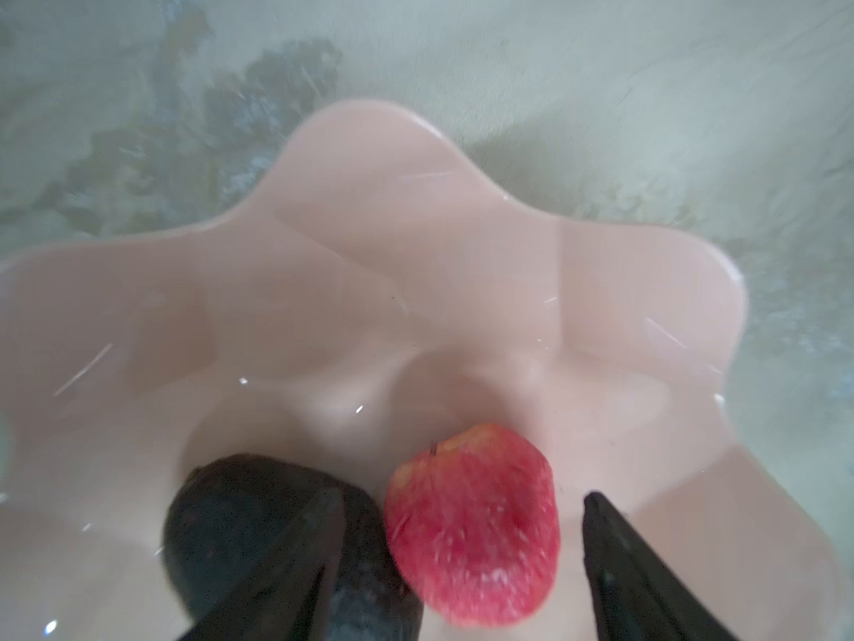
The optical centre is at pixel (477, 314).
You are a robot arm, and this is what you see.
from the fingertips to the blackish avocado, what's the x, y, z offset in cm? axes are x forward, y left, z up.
(1.1, 6.7, -1.0)
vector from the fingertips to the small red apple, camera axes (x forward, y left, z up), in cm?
(1.5, -0.4, -1.1)
